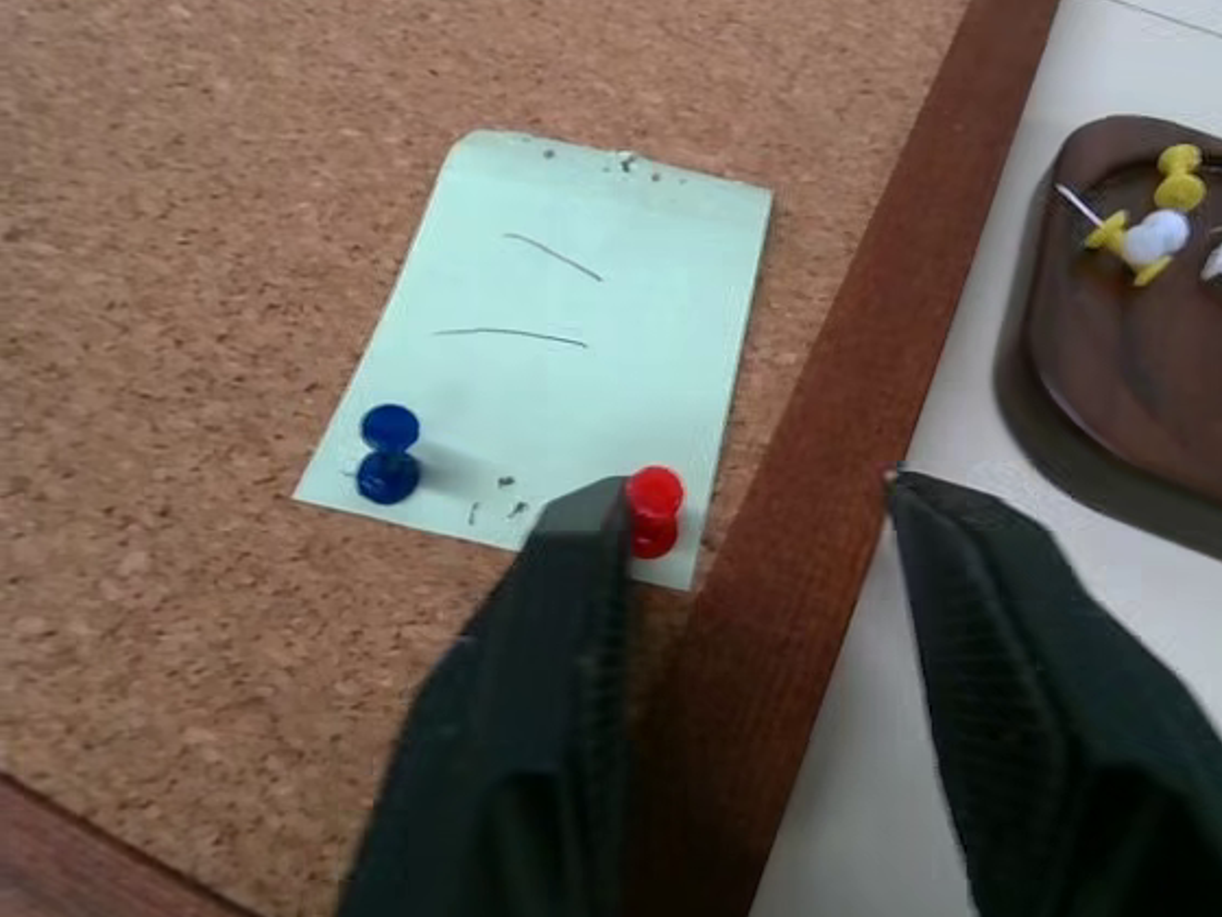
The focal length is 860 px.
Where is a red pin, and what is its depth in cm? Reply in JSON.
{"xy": [655, 503], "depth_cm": 9.8}
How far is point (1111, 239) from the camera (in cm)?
14.4
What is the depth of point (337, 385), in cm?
11.4
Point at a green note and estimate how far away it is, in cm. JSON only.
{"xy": [564, 352], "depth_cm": 11.9}
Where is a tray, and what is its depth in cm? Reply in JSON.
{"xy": [1214, 370], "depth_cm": 13.6}
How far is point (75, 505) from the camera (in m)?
0.100
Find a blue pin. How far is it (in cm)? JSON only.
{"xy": [389, 453], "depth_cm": 9.9}
